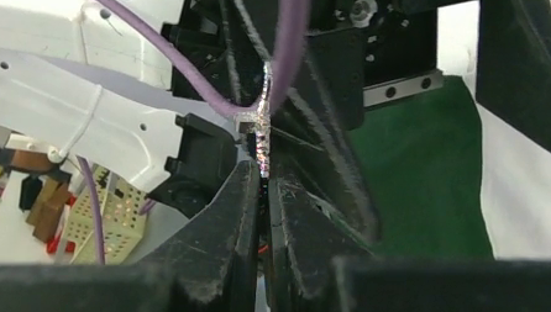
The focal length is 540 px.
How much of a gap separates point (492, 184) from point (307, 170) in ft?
0.64

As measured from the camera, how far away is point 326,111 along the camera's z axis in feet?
0.63

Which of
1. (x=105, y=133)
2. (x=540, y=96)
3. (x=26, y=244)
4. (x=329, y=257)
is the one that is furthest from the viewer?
(x=26, y=244)

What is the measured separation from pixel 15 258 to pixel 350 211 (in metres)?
2.80

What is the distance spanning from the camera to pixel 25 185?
2795 millimetres

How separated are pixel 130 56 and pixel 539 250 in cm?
28.0

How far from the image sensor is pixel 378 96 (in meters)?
0.26

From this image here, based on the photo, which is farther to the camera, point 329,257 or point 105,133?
point 105,133

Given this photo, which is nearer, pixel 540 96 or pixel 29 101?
pixel 540 96

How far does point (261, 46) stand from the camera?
0.20 meters

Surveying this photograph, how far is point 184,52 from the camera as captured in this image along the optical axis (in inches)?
13.41

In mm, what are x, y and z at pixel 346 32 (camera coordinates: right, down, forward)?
(31, -55, 232)

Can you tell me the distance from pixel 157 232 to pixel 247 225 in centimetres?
84.5

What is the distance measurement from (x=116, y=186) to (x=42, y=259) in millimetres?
1992

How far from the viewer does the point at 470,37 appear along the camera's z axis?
0.42 m

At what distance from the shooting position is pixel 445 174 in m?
0.40

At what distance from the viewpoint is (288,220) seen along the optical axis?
10.0 cm

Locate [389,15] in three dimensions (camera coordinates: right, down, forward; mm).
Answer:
(55, -67, 252)

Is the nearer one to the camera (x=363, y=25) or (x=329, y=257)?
(x=329, y=257)

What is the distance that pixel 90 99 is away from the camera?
0.45 metres

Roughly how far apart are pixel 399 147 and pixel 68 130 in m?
0.28

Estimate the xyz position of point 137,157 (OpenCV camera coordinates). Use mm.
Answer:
(-121, 0, 474)

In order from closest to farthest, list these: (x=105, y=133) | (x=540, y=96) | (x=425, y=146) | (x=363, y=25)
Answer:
1. (x=540, y=96)
2. (x=363, y=25)
3. (x=425, y=146)
4. (x=105, y=133)
